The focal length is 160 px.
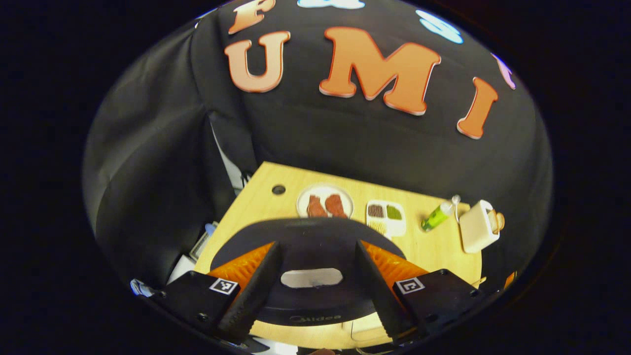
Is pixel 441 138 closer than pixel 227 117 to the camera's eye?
Yes

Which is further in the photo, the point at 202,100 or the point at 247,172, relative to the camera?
the point at 247,172

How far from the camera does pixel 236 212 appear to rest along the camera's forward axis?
0.529m

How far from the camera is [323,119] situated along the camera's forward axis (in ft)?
1.730

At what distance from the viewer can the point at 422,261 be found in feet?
1.228

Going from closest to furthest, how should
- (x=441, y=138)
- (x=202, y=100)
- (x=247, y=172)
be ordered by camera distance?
(x=441, y=138) < (x=202, y=100) < (x=247, y=172)

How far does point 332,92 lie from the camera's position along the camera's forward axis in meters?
0.435

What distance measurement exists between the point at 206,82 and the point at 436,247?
1.315 metres

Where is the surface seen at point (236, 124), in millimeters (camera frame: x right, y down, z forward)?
(-426, -343, 746)

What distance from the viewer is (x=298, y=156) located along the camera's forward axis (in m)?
0.709

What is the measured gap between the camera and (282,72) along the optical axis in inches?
16.71

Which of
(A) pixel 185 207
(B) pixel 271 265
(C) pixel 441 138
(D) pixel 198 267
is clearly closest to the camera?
(B) pixel 271 265

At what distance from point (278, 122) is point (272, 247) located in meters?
0.589

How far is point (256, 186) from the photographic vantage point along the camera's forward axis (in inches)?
25.02

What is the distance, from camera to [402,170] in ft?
1.853

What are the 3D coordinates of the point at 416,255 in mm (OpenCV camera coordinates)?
(350, 295, 395)

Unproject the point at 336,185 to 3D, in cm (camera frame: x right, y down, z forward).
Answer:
(9.4, 3.2, 64.4)

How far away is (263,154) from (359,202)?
1.882 ft

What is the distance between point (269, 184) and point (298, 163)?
0.183 m

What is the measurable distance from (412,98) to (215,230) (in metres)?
0.827

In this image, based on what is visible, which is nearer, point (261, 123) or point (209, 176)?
point (261, 123)

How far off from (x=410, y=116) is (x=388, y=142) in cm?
14.0

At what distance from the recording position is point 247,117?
0.666 meters
